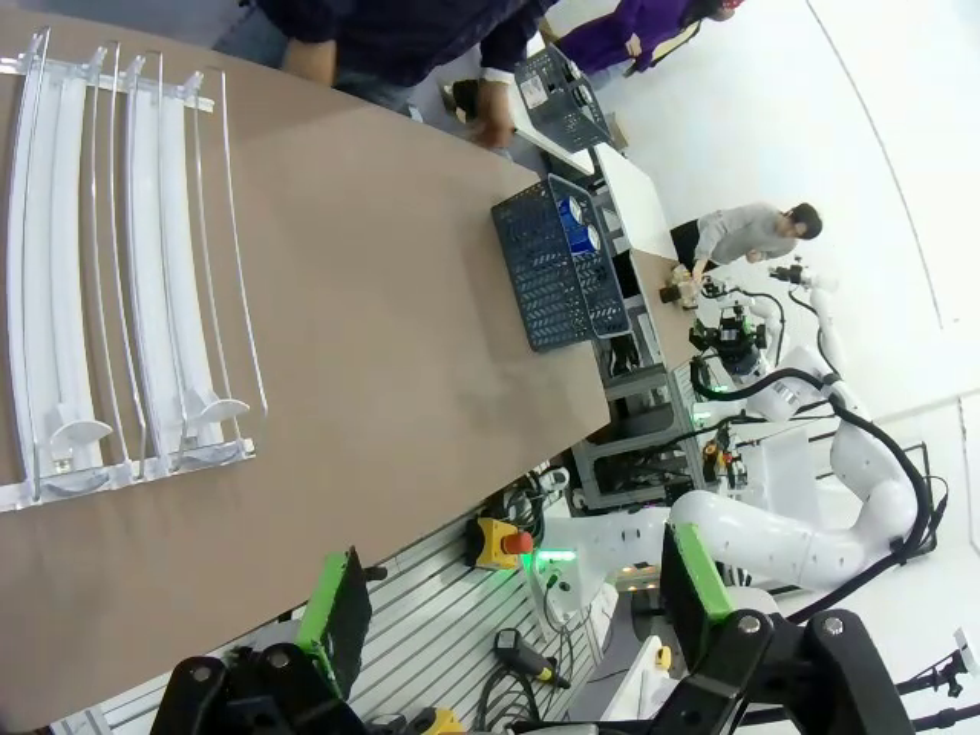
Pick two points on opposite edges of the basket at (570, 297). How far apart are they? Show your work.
Real span ≈ 28.3 cm
Edge pixels: (537, 183), (583, 341)
Span in pixels = √((583 − 537)² + (341 − 183)²) = 165 px
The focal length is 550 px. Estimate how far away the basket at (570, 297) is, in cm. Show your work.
Depth = focal length × real span / span in pixels = 550 × 28.3 / 165 = 94.3 cm
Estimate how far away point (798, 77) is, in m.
3.214
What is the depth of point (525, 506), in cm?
108.5
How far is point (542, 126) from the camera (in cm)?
147.8
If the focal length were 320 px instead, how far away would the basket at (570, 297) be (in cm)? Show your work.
Depth = focal length × real span / span in pixels = 320 × 28.3 / 165 = 54.9 cm
